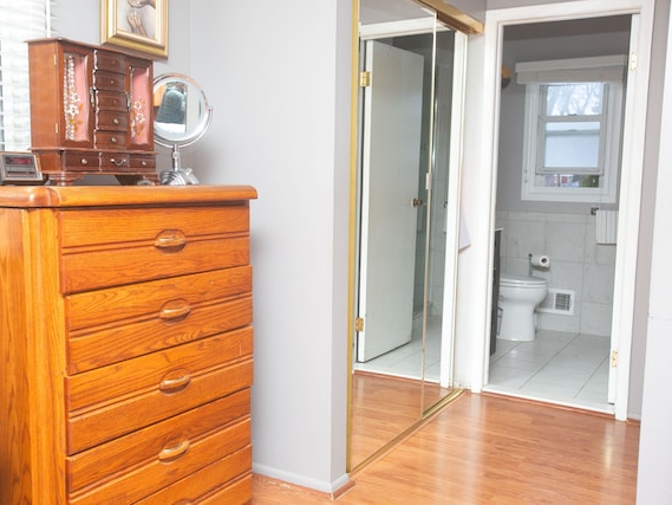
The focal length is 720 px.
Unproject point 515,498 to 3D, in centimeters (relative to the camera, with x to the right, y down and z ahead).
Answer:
(67, 92, 272)

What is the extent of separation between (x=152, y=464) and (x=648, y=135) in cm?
275

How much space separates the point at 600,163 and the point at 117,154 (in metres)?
4.29

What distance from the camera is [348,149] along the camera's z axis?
104 inches

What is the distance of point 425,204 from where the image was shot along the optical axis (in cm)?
355

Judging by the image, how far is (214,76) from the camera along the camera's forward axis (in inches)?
109

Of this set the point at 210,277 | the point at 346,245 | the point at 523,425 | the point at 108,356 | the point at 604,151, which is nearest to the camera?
the point at 108,356

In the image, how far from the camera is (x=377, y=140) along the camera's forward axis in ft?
10.0

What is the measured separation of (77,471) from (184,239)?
675 millimetres

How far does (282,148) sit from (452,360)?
1889 millimetres

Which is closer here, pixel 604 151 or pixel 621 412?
pixel 621 412

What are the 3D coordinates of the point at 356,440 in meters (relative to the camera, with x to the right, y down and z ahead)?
(0.09, 0.81, 3.09)

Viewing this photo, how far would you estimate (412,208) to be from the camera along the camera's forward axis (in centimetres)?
344

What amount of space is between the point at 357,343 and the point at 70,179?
141cm

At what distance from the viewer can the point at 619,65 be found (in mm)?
5244

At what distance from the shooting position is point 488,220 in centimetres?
395

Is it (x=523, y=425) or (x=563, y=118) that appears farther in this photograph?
(x=563, y=118)

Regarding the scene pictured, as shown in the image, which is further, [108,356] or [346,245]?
[346,245]

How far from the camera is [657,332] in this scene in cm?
204

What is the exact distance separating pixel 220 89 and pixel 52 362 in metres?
1.40

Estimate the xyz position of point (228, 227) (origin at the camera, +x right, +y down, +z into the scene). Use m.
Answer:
(-0.33, -0.08, 2.22)

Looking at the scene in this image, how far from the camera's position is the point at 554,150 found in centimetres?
566

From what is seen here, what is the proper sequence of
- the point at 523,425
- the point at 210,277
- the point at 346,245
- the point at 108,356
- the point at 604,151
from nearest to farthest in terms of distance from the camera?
the point at 108,356
the point at 210,277
the point at 346,245
the point at 523,425
the point at 604,151
